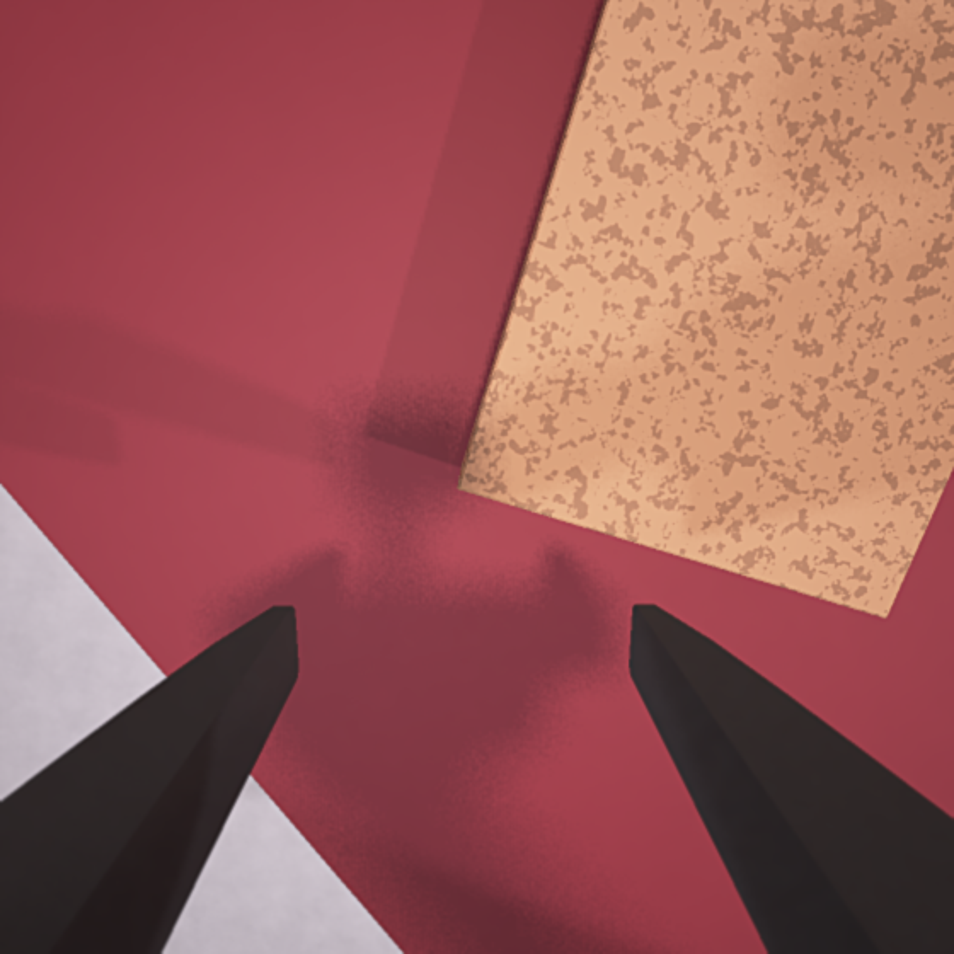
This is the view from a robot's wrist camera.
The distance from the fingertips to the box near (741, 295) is 133 mm.
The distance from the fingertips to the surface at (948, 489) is 219 mm.
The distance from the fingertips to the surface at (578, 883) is 205 mm.
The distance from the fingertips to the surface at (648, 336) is 109 mm.
